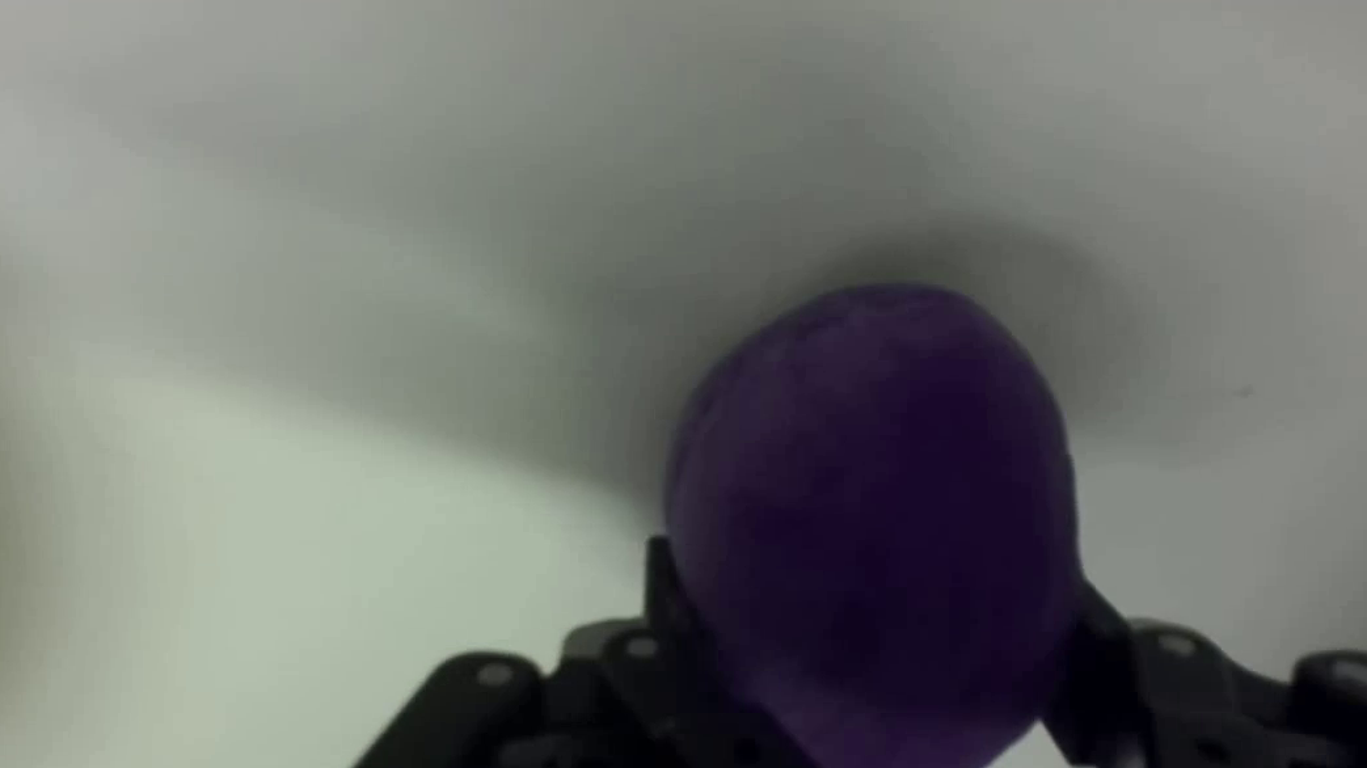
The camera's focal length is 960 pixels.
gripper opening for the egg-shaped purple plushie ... 2.3 in
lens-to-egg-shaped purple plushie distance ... 5.1 in
